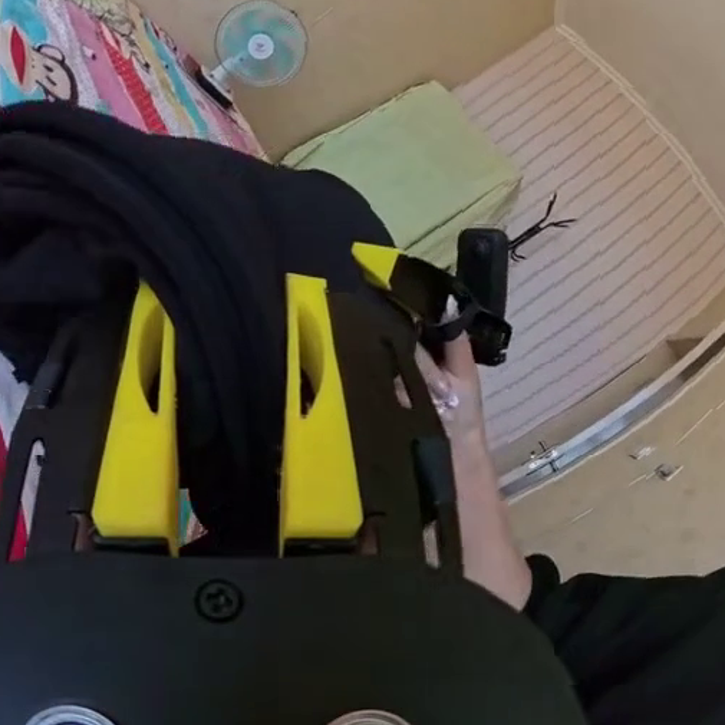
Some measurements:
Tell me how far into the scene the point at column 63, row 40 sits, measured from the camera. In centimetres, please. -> Estimated at 42.6 centimetres.
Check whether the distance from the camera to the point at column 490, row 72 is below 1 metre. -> No.
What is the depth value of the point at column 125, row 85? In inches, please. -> The camera is 23.4 inches from the point at column 125, row 85.
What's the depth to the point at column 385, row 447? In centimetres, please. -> I'd estimate 8.4 centimetres.
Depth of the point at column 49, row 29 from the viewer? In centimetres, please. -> Depth: 39.5 centimetres.
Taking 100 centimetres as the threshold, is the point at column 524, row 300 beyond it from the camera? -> Yes.
